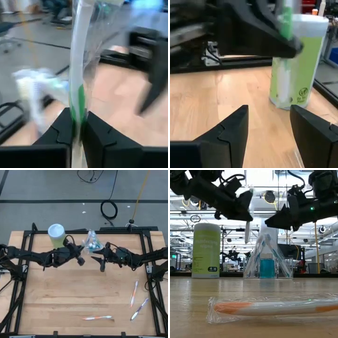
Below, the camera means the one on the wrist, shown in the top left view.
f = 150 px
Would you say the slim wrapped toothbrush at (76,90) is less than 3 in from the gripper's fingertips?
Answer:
yes
